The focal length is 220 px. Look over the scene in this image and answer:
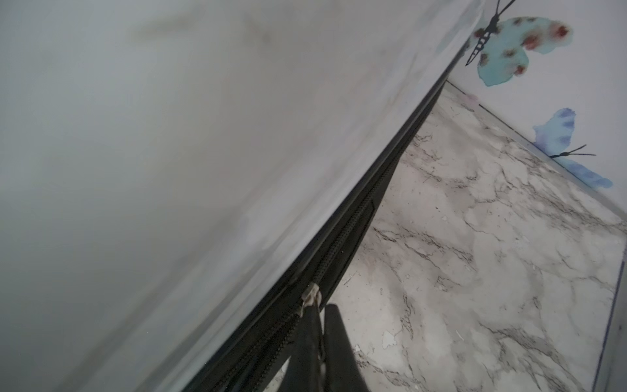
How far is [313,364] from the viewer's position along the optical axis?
0.219ft

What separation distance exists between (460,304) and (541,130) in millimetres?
275

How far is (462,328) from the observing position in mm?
240

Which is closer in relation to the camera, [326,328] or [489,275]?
[326,328]

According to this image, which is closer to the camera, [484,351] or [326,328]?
[326,328]

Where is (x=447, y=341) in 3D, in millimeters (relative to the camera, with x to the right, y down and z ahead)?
(142, 146, 234)

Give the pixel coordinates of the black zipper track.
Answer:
(356, 220)

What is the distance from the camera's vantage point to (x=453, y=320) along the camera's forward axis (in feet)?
0.788

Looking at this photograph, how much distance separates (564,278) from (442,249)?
0.528 feet

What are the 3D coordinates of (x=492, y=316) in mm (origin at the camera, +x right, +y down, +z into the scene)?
(201, 128, 247)

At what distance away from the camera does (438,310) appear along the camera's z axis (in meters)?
0.241

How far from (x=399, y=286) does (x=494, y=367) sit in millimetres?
124

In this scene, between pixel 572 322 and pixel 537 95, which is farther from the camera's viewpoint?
pixel 537 95

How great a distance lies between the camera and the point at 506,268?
26.4 centimetres

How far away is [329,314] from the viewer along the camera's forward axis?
88 millimetres

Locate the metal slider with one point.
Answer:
(312, 296)

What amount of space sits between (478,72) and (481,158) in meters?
0.122

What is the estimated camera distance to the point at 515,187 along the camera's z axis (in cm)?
29.6

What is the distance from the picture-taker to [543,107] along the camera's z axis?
0.990 feet
